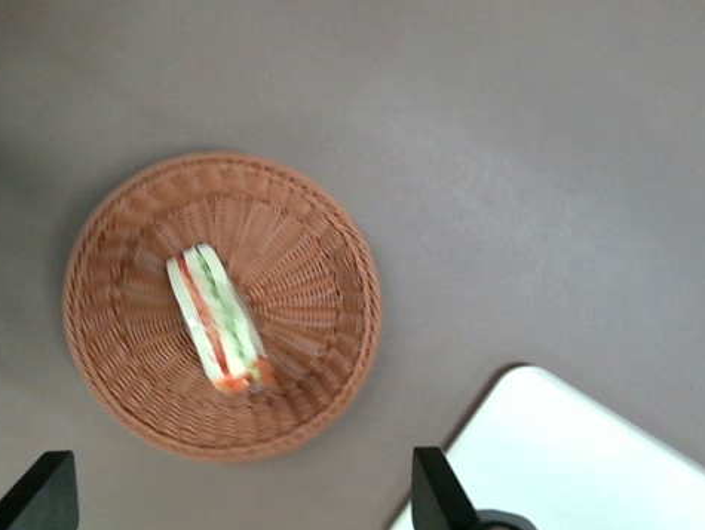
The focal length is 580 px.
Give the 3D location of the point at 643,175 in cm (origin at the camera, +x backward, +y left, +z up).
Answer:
(-59.9, -29.2, 9.0)

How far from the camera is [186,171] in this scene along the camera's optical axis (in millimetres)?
512

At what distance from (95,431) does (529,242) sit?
0.494 metres

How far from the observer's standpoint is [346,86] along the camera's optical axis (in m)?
0.556

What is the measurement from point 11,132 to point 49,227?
0.319 feet

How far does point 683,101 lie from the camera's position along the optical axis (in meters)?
0.590

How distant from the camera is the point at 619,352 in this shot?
0.629 metres

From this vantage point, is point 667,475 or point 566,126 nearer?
point 566,126

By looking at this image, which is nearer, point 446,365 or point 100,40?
point 100,40

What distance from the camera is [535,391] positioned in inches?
24.62

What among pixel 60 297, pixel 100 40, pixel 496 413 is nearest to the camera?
pixel 100 40

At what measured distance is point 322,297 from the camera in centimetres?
57.5

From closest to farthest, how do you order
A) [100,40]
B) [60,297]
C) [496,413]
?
[100,40], [60,297], [496,413]

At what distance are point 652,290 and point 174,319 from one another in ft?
1.623

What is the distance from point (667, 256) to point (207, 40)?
0.511m

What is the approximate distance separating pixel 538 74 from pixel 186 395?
0.472 metres

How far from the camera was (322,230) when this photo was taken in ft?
1.803

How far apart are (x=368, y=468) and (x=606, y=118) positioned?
43.6cm

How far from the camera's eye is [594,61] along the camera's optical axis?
0.575 m

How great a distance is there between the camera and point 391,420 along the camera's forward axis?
620 millimetres

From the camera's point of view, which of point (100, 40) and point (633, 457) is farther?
point (633, 457)

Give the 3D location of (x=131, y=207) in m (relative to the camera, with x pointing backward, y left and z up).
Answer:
(-0.518, 0.204, 0.053)

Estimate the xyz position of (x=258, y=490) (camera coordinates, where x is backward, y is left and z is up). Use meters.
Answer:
(-0.621, 0.102, -0.246)
